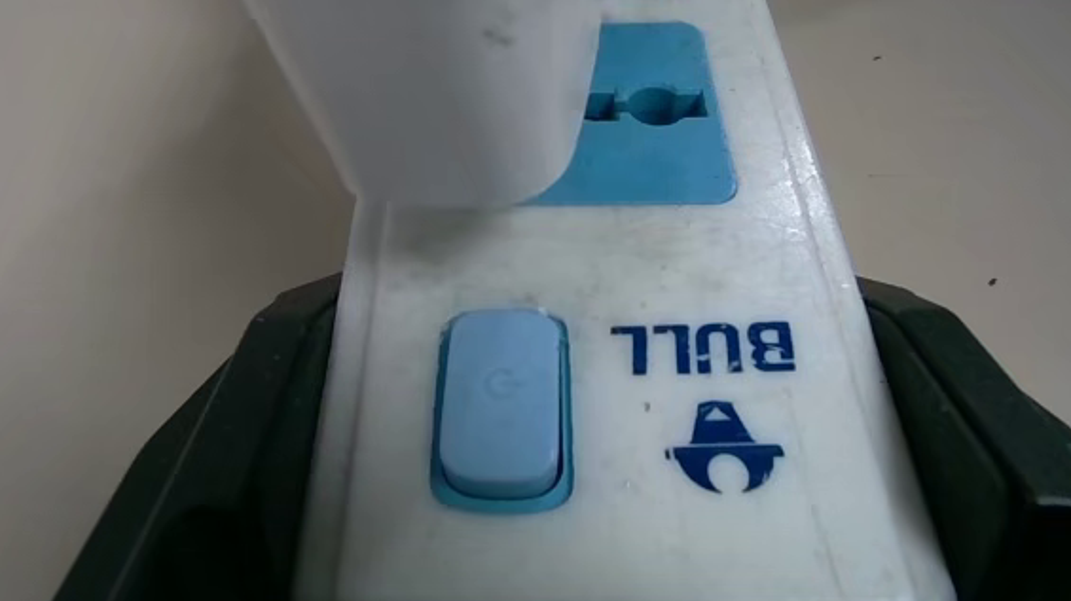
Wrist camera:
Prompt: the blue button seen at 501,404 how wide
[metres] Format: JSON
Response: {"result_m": 0.011}

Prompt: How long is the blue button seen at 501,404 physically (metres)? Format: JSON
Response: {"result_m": 0.018}

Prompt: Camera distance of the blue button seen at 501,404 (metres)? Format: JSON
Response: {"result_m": 0.069}

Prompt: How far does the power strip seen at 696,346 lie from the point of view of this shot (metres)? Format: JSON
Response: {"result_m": 0.074}

